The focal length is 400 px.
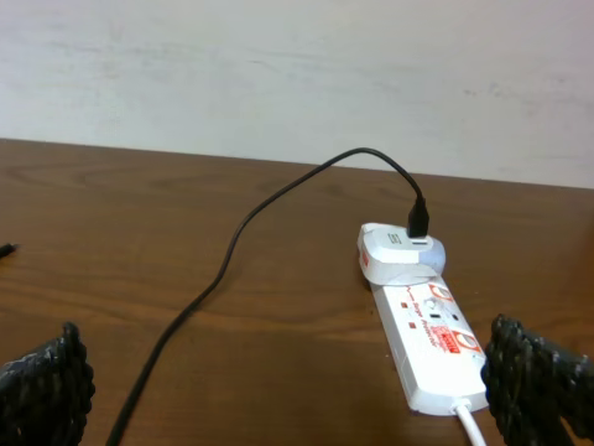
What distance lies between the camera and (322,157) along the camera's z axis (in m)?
0.621

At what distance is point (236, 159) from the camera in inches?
23.98

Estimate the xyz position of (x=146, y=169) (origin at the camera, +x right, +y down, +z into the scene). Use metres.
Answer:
(-0.211, -0.075, 0.552)

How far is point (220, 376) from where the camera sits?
0.926 feet

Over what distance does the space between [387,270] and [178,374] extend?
0.600 ft

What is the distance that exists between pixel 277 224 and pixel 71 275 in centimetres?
21.8

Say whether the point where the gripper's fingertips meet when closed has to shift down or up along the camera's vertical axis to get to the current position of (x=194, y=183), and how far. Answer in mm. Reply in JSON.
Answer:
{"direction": "up", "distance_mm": 86}

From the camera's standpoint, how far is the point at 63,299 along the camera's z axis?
1.070ft

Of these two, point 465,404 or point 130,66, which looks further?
point 130,66

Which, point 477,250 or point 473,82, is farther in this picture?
point 473,82

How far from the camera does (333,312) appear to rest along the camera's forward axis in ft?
1.147

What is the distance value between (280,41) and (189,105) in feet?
0.509

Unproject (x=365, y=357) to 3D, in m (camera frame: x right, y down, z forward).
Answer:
(0.052, 0.103, 0.310)

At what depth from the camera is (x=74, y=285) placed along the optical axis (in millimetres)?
340

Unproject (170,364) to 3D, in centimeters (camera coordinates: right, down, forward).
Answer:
(-9.1, 10.2, 28.4)

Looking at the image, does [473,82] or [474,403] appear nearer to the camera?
[474,403]

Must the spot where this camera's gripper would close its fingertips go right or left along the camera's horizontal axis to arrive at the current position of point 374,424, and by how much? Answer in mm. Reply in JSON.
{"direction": "right", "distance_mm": 54}

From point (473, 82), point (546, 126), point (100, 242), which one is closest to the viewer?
point (100, 242)

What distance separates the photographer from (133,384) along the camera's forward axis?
0.875 ft

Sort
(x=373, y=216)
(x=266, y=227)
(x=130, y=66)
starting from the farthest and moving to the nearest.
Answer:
1. (x=130, y=66)
2. (x=373, y=216)
3. (x=266, y=227)

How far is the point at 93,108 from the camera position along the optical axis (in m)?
0.564

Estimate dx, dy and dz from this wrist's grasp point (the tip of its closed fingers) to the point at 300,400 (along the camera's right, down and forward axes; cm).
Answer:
(0.6, 8.6, 17.7)

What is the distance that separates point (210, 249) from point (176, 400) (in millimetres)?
173

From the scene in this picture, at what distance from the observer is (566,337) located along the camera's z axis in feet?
1.173

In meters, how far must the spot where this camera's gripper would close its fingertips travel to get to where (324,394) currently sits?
0.203

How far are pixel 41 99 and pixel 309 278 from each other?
0.473 metres

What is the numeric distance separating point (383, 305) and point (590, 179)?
20.55 inches
